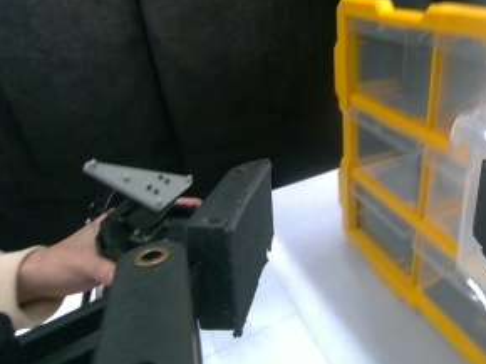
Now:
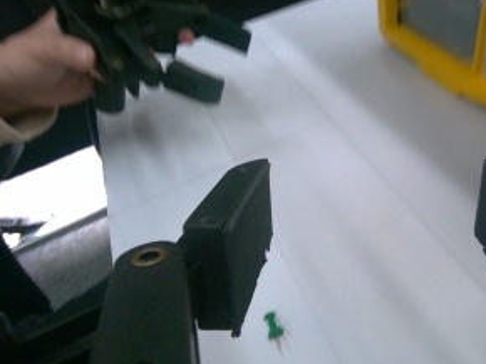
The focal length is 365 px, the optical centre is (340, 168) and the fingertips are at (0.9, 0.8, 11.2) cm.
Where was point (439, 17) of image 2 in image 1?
[386, 236]
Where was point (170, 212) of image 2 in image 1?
out of view
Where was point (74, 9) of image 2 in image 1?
[116, 240]
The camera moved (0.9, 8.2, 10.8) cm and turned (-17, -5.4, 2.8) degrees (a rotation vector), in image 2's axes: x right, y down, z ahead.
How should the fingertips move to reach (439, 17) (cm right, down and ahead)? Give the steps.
Match in image 1: (386, 236)
Lens distortion: small
Corrected for the turn = (386, 236) rotated by (17, 5.4, -2.8) degrees = (422, 124)
Shift in y = 124 - 17 = 107 px
Pixels from centre = 124 - 168 = -44 px
Depth = (focal length × move down - pixels from centre × move ahead) / shift = (365 × 8.2 - (-44) × 10.8) / 107 = (2993 - (-475.2)) / 107 = 3468.2 / 107 = 32.4 cm
Right of the camera = (x - centre x) × depth / focal length = (439 - 340) × 32.4 / 365 = 8.8 cm
Down from the camera = (y - centre y) × depth / focal length = (17 - 168) × 32.4 / 365 = -13.4 cm
From the fingertips = (right, down, depth) - fingertips = (8.8, -13.4, 32.4) - (0.9, 0.8, 11.2) = (7.9, -14.2, 21.2) cm
Would the fingertips close on that exact spot? no
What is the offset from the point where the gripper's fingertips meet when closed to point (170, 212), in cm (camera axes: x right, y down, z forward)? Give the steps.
Match in image 1: out of view, so can't triangulate
Depth ≈ 28.1 cm
Right of the camera = (x - centre x) × depth / focal length = (170 - 340) × 28.1 / 365 = -13.1 cm
Down from the camera = (y - centre y) × depth / focal length = (212 - 168) × 28.1 / 365 = 3.4 cm
From the fingertips = (right, down, depth) - fingertips = (-13.1, 3.4, 28.1) - (0.9, 0.8, 11.2) = (-14.0, 2.6, 16.9) cm
Would the fingertips close on that exact spot? no
